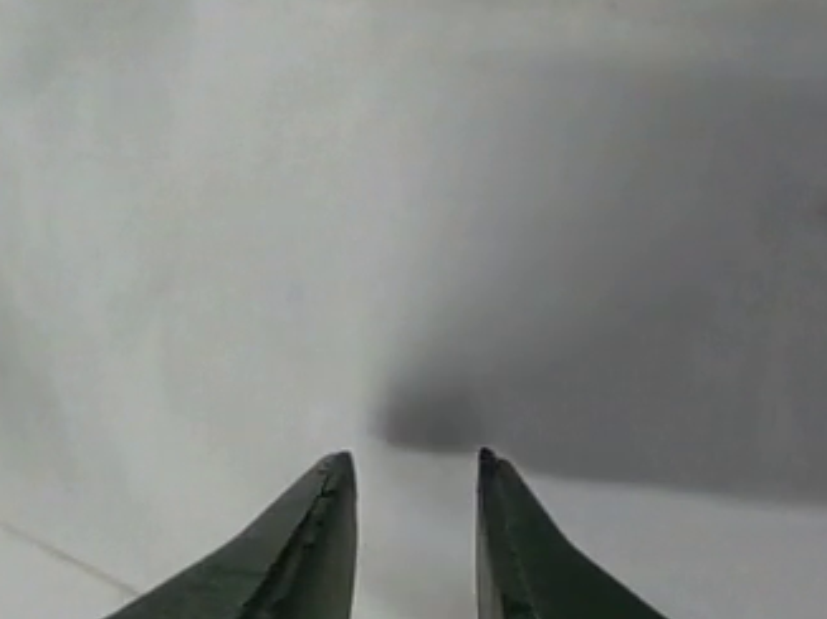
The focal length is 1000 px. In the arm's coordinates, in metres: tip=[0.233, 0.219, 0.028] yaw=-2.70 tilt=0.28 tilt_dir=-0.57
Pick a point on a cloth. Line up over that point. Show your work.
Cloth: pixel (727, 145)
Spot straight below the gripper: (427, 425)
Gap right in the image ≈ 0.038 m
Gap up in the image ≈ 0.050 m
Image right, in the arm's axes = (cos(yaw), sin(yaw)) = (cos(-2.70), sin(-2.70)) = (-0.904, -0.427)
Image up, in the arm's axes = (-sin(yaw), cos(yaw)) = (0.427, -0.904)
Move = gap right · image right + gap up · image up = 0.038 · (-0.904, -0.427) + 0.050 · (0.427, -0.904) = (-0.013, -0.061) m
Goal = tip + move = (0.233, 0.219) + (-0.013, -0.061) = (0.220, 0.158) m
Length of the move = √((-0.013)² + (-0.061)²) = 0.062 m
Lined up before moving (within 0.02 m)? 0.062 ≥ 0.02, so no
